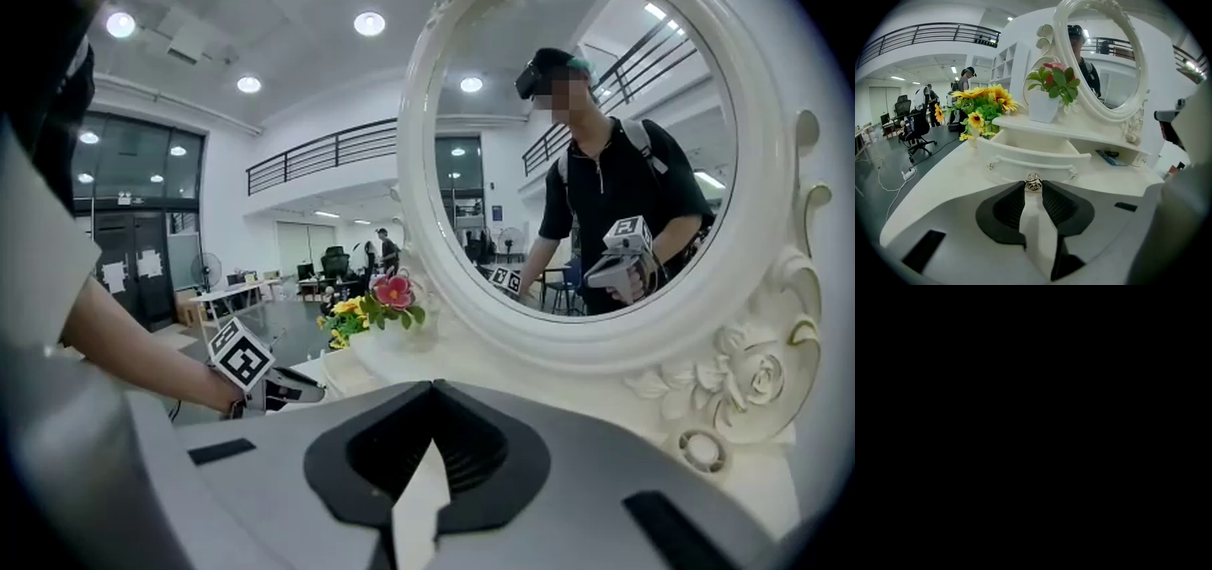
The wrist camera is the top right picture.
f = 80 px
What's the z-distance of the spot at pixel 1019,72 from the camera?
The distance between the lens and the spot at pixel 1019,72 is 109.3cm.
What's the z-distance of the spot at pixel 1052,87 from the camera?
The distance between the lens and the spot at pixel 1052,87 is 15.1cm.
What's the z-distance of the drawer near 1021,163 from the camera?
The distance between the lens and the drawer near 1021,163 is 10.6cm.
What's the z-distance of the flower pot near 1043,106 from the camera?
The distance between the lens and the flower pot near 1043,106 is 17.8cm.
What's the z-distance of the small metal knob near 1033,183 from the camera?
The distance between the lens and the small metal knob near 1033,183 is 10.7cm.
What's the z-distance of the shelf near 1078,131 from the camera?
The distance between the lens and the shelf near 1078,131 is 19.0cm.
